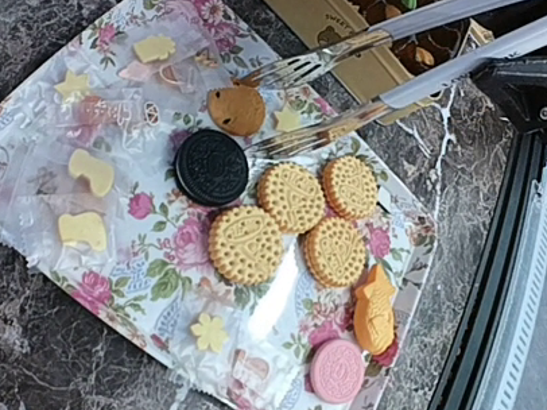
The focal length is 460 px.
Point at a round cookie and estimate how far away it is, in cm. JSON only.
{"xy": [290, 192], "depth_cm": 29.7}
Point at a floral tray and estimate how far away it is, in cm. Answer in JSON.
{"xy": [165, 266], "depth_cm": 24.9}
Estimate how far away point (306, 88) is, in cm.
32.7
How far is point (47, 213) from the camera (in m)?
0.209
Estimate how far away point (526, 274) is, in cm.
47.7
